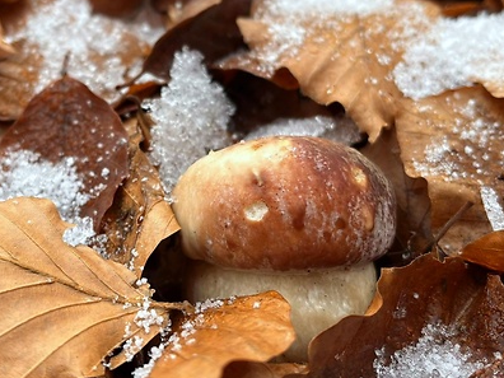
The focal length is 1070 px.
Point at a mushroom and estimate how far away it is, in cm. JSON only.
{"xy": [285, 228], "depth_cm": 20.8}
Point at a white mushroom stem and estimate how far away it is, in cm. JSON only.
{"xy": [297, 289], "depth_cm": 21.7}
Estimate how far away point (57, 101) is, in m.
0.253
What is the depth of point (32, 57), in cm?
28.5
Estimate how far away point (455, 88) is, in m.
0.260
